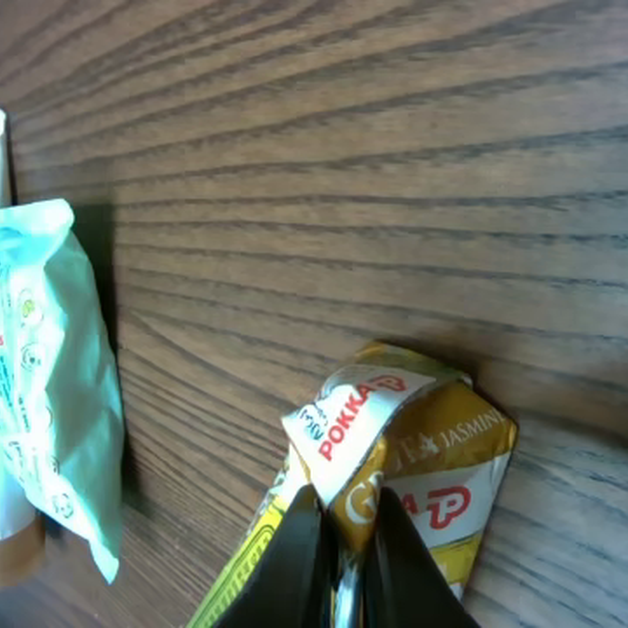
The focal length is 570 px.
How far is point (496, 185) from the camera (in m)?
0.102
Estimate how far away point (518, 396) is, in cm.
10.7
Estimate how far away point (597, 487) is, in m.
0.101
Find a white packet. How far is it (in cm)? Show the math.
Location: (44, 363)
Edge pixels: (6, 209), (87, 539)
Apparent span = sqrt((87 - 6)**2 + (539 - 209)**2) = 340 px
Actual span ~ 12.0 cm
Depth = focal length * actual span / apparent span = 570 * 12.0 / 340 = 20.1 cm
